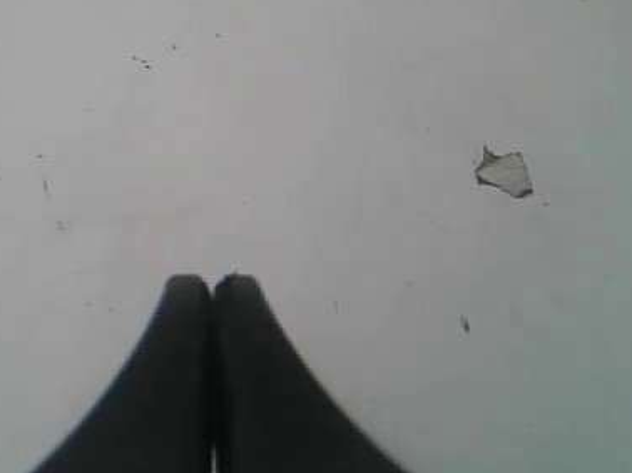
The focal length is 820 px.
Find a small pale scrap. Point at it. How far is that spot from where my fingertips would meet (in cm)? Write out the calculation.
Where the fingertips would meet: pixel (210, 335), depth ≈ 12.0 cm
Small pale scrap: pixel (505, 171), depth ≈ 29.8 cm
Forward = object depth - fingertip depth = 29.8 - 12.0 = 17.8 cm
Right of the fingertips ≈ 10.9 cm
Down from the fingertips ≈ -1.2 cm
Straight-line distance = sqrt(forward^2 + right^2 + down^2) = sqrt(17.8^2 + 10.9^2 + (-1.2)^2) = 20.9 cm
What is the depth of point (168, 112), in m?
0.294
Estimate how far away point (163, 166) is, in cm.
27.7
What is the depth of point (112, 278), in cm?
24.5
